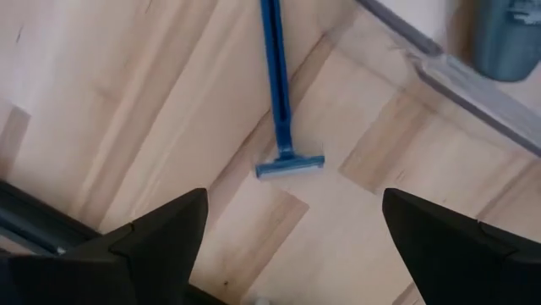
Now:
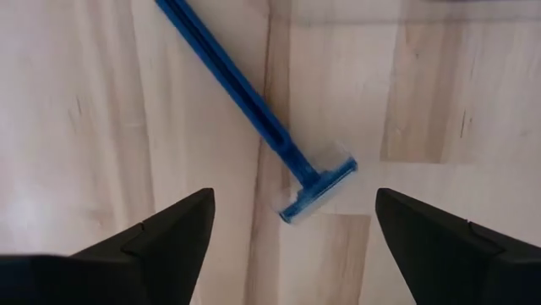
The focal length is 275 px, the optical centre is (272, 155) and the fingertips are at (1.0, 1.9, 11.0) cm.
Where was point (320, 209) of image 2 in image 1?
[280, 180]
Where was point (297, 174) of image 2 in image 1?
[280, 147]
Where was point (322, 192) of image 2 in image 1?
[289, 168]
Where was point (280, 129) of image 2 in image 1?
[287, 110]
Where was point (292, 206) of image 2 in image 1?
[266, 165]
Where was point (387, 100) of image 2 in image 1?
[363, 133]
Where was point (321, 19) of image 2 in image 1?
[355, 57]
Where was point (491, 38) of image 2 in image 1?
[442, 131]
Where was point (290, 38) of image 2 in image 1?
[328, 56]
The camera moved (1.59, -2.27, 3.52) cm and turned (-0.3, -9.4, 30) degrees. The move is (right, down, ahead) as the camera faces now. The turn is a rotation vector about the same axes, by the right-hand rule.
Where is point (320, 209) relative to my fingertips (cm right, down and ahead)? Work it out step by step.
In image 1: (280, 180)
Lens distortion: small
Without the rotation = (280, 180) rotated by (0.3, 9.4, -30) degrees = (335, 160)
Shift in y = 160 - 209 = -49 px
Pixels from centre = 160 - 155 = 5 px
Depth = (focal length × move down - pixels from centre × move ahead) / shift = (275 × (-2.27) - 5 × 3.52) / (-49) = (-624.25 - 17.6) / (-49) = -641.85 / (-49) = 13.1 cm
Right of the camera = (x - centre x) × depth / focal length = (320 - 272) × 13.1 / 275 = 2.3 cm
Down from the camera = (y - centre y) × depth / focal length = (209 - 155) × 13.1 / 275 = 2.6 cm
From the fingertips = (right, down, depth) - fingertips = (2.3, 2.6, 13.1) - (1.0, 1.9, 11.0) = (1.3, 0.7, 2.1) cm
If I closed now, would that point be between the fingertips? no
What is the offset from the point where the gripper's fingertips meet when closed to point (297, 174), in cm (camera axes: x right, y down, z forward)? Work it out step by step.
In image 1: (280, 147)
Lens distortion: small
Without the rotation = (280, 147) rotated by (0.3, 9.4, -30) degrees = (318, 131)
Shift in y = 131 - 174 = -43 px
Pixels from centre = 131 - 155 = -24 px
Depth = (focal length × move down - pixels from centre × move ahead) / shift = (275 × (-2.27) - (-24) × 3.52) / (-43) = (-624.25 - (-84.48)) / (-43) = -539.77 / (-43) = 12.6 cm
Right of the camera = (x - centre x) × depth / focal length = (297 - 272) × 12.6 / 275 = 1.1 cm
Down from the camera = (y - centre y) × depth / focal length = (174 - 155) × 12.6 / 275 = 0.9 cm
From the fingertips = (right, down, depth) - fingertips = (1.1, 0.9, 12.6) - (1.0, 1.9, 11.0) = (0.1, -1.0, 1.6) cm
If I closed now, would that point be between the fingertips? no
